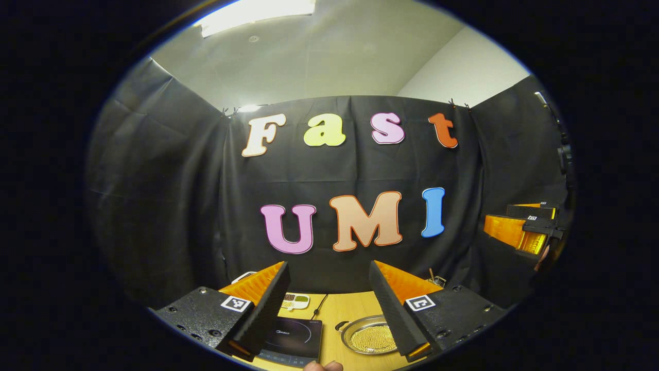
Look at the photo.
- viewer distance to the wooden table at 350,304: 62 cm
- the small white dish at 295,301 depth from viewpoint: 64 cm
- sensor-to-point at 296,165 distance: 86 cm
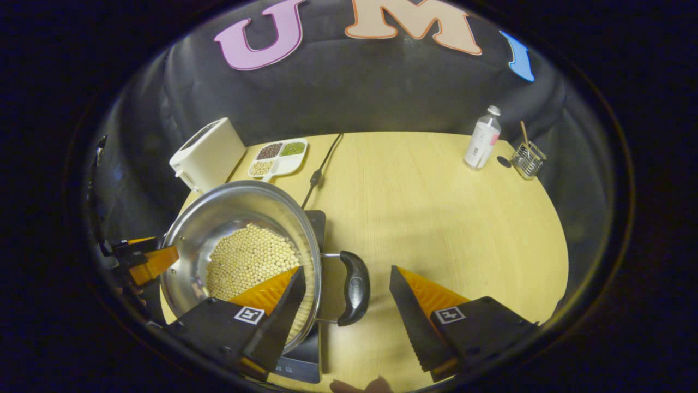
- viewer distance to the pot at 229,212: 23 cm
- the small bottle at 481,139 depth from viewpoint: 28 cm
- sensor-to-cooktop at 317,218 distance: 26 cm
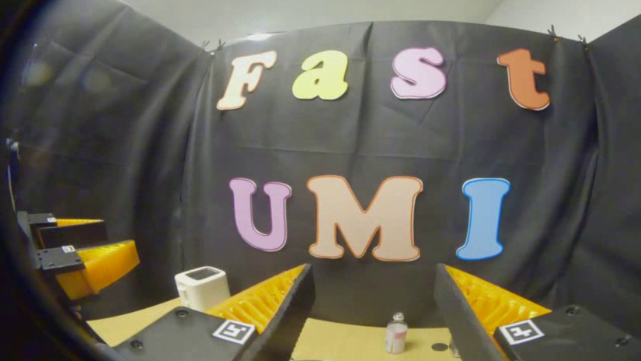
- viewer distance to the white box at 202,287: 74 cm
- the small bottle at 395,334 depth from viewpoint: 55 cm
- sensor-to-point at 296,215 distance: 84 cm
